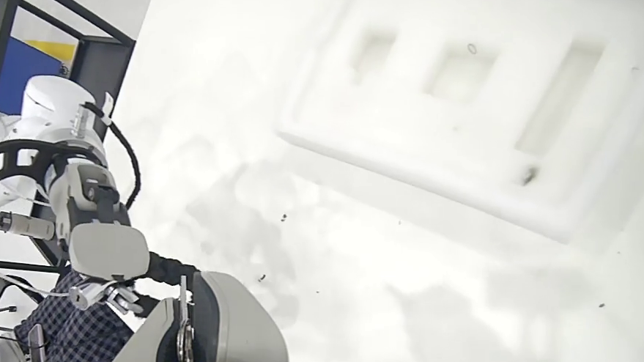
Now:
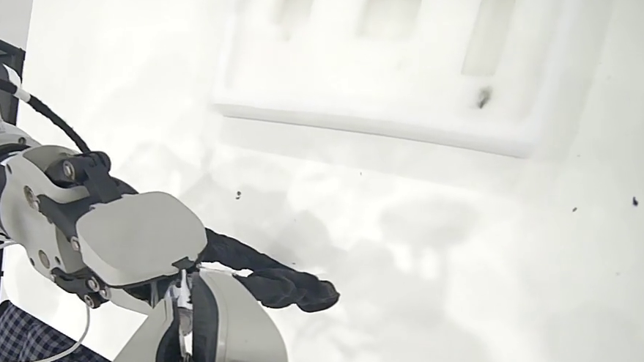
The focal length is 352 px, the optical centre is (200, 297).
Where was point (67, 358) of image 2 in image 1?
[108, 328]
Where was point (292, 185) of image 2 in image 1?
[334, 218]
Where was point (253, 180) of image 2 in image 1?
[299, 207]
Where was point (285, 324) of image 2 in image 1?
[297, 345]
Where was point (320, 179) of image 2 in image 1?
[360, 219]
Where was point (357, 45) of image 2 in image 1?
[421, 101]
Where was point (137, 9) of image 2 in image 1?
[235, 30]
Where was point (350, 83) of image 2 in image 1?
[405, 136]
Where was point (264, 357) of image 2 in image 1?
moved
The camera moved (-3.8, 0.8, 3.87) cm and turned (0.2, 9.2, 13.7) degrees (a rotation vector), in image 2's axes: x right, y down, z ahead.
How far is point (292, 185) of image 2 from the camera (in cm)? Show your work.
Match in image 1: (334, 218)
Lens distortion: small
With the camera's turn undone = (334, 218) rotated by (-0.2, -9.2, -13.7) degrees = (252, 201)
Parallax in x = 252 − 292 = -40 px
Pixels from centre = 252 − 200 = 52 px
Depth = (focal length × move right − pixels from centre × move ahead) ÷ parallax = (352 × (-3.8) − 52 × 3.87) ÷ (-40) = (-1337.6 − 201.24) ÷ (-40) = -1538.84 ÷ (-40) = 38.5 cm
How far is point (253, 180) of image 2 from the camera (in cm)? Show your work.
Match in image 1: (299, 207)
Lens distortion: small
With the camera's turn undone = (299, 207) rotated by (-0.2, -9.2, -13.7) degrees = (218, 197)
Parallax in x = 218 − 253 = -35 px
Pixels from centre = 218 − 200 = 18 px
Depth = (focal length × move right − pixels from centre × move ahead) ÷ parallax = (352 × (-3.8) − 18 × 3.87) ÷ (-35) = (-1337.6 − 69.66) ÷ (-35) = -1407.26 ÷ (-35) = 40.2 cm
